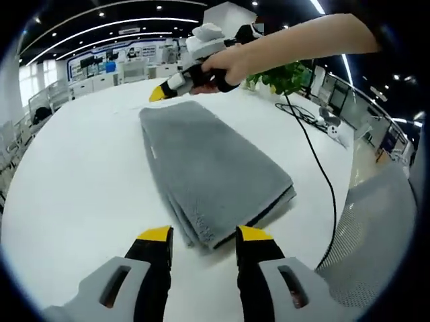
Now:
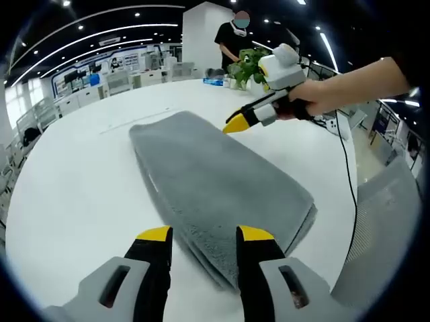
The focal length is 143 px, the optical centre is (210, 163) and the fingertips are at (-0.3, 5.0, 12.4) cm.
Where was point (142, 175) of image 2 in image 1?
[148, 157]
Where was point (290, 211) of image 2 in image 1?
[269, 189]
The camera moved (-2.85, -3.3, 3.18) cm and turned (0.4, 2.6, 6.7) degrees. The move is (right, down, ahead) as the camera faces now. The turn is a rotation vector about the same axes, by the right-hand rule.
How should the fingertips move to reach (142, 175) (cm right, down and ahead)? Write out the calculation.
In image 1: (148, 157)
Lens distortion: too large to triangulate
Depth by eye: about 21.2 cm
Right of the camera: about -11.0 cm
Down from the camera: about 2.0 cm
From the fingertips = (right, down, depth) - fingertips = (-11.0, 2.0, 21.2) - (-0.3, 5.0, 12.4) = (-10.7, -3.0, 8.8) cm
Between the fingers? no
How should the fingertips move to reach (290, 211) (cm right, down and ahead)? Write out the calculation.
In image 1: (269, 189)
Lens distortion: too large to triangulate
Depth by eye: about 16.6 cm
Right of the camera: about 11.0 cm
Down from the camera: about 6.7 cm
From the fingertips = (right, down, depth) - fingertips = (11.0, 6.7, 16.6) - (-0.3, 5.0, 12.4) = (11.3, 1.7, 4.2) cm
Between the fingers? no
